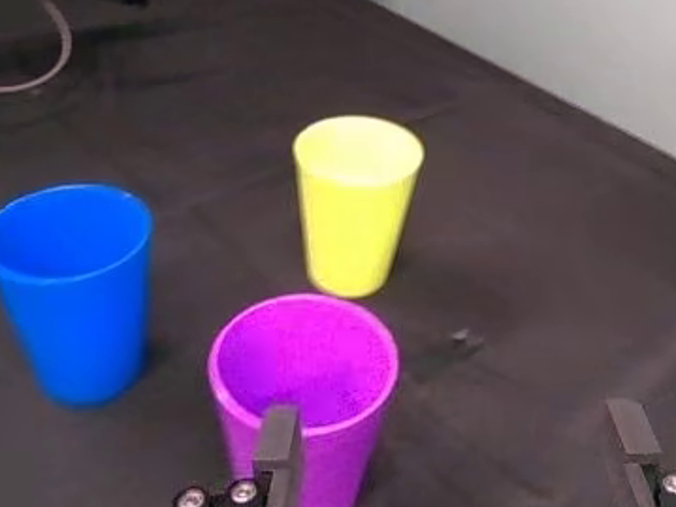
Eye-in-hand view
Query: the spot at [641, 462] further from lens than the purple cup at [313, 374]
Format: JSON
Result: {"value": false}
Query: Where along the depth axis is the spot at [524, 506], counting from the camera in inches? Format: JSON
Result: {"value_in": 12.4}
Query: Of the spot at [452, 472] and the spot at [240, 142], which sits deeper in the scene? Format: JSON
Result: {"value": "spot at [240, 142]"}
